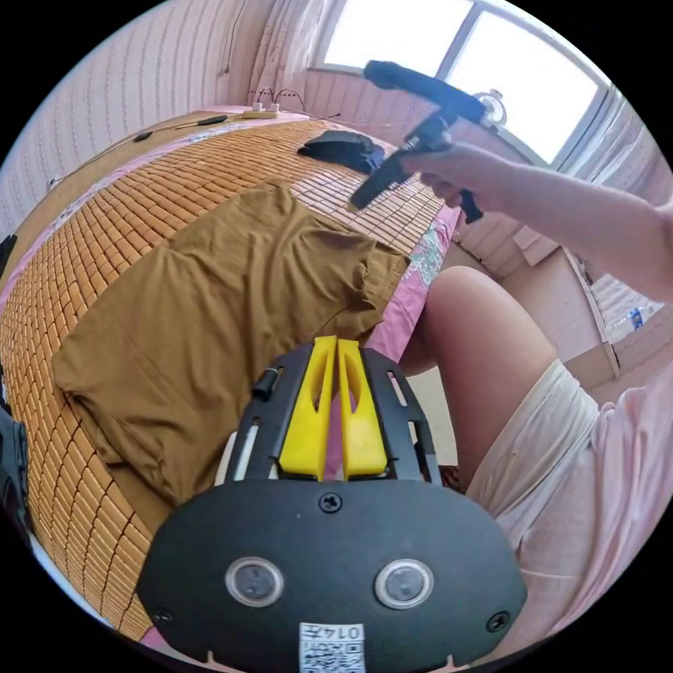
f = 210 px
Depth reading at the spot at (307, 293)? About 23.7 cm from the camera.
What's the camera depth reading for the spot at (487, 296)? It's roughly 25.0 cm from the lens.
Tell me how much more distant the spot at (421, 393) is than the spot at (278, 410). Something like 75.1 cm.
